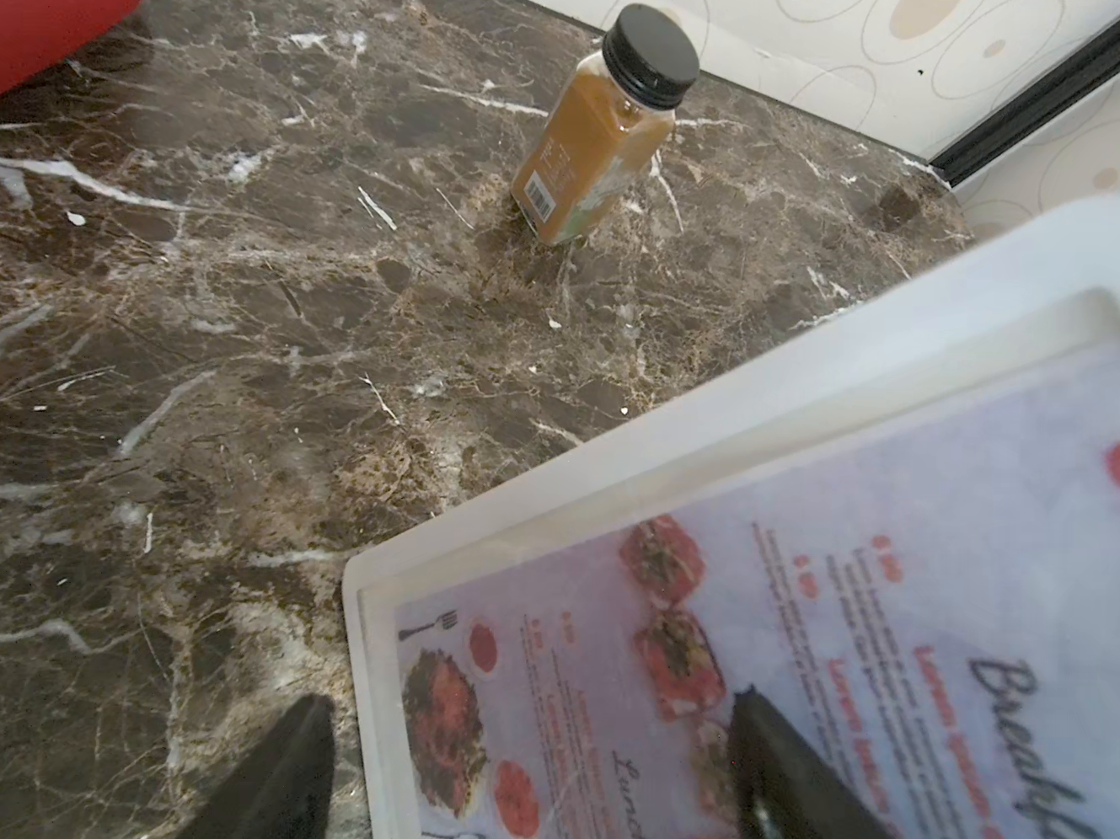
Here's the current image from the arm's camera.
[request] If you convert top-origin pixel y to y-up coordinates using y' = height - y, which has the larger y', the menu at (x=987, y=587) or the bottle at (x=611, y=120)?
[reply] the bottle
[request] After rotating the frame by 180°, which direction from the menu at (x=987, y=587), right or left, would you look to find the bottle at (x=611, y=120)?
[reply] right
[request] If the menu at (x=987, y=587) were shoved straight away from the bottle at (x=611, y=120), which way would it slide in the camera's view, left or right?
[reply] right
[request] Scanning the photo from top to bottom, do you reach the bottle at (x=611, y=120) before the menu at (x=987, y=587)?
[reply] yes
